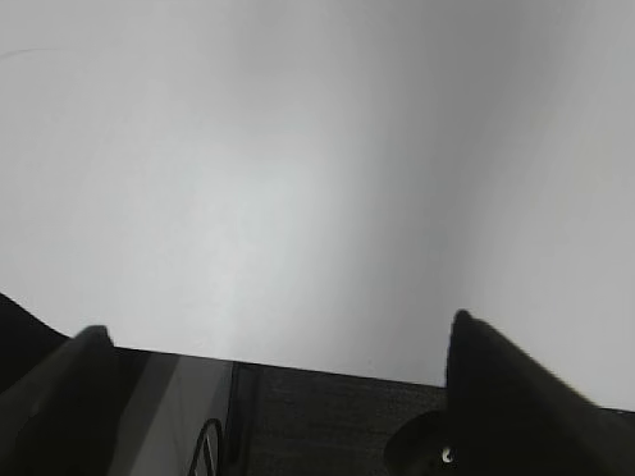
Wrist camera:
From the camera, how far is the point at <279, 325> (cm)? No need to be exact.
30 centimetres.
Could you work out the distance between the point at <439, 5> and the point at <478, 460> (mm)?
203 millimetres.
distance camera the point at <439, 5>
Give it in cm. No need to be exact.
26 centimetres.
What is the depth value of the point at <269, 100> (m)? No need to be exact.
0.27 metres.
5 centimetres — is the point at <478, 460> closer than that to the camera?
Nope.
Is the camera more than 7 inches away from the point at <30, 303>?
Yep.
